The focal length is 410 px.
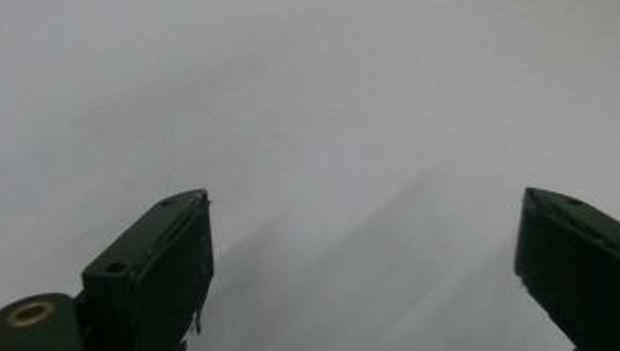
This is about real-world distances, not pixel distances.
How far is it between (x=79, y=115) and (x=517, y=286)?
15.4 centimetres

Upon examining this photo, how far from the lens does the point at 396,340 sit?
11.4cm

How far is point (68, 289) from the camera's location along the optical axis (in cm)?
11.7

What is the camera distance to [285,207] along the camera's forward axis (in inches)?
5.13

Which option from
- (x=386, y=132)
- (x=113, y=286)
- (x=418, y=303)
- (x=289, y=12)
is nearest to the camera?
(x=113, y=286)

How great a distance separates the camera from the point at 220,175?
0.440 ft

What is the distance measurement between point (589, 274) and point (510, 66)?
10.9 centimetres

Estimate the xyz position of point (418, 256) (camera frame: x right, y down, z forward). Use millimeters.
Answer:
(34, 25, 125)

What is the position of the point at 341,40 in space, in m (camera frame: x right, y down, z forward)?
(0.013, -0.053, 0.160)

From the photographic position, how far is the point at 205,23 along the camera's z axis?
0.529ft

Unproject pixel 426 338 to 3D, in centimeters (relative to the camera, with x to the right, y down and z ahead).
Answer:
(3.4, 4.7, 11.5)

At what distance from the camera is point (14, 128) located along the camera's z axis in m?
0.139

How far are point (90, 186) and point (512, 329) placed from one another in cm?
13.7

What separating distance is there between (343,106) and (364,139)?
15mm

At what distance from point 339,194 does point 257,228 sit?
0.094 ft

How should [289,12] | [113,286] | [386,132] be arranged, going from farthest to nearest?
[289,12] > [386,132] > [113,286]

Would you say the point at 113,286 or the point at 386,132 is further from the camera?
the point at 386,132

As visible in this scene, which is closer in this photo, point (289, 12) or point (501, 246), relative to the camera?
point (501, 246)

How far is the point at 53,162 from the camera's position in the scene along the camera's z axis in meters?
0.134

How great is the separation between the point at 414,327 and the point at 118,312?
8.3 cm

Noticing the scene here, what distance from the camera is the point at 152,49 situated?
6.10 inches

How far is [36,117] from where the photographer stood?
14.1cm
